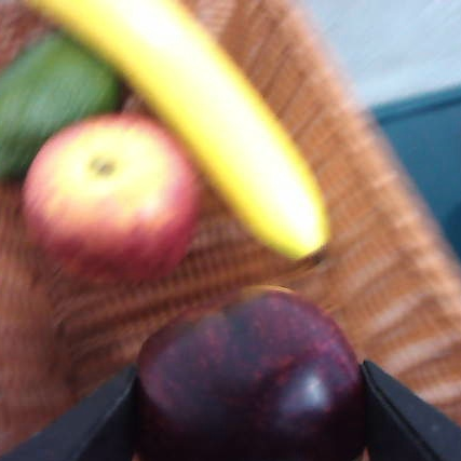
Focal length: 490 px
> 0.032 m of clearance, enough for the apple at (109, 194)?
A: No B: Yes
A
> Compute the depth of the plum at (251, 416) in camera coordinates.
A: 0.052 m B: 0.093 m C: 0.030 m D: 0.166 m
B
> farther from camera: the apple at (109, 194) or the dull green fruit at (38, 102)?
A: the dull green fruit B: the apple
A
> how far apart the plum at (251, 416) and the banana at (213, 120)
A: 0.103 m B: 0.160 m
B
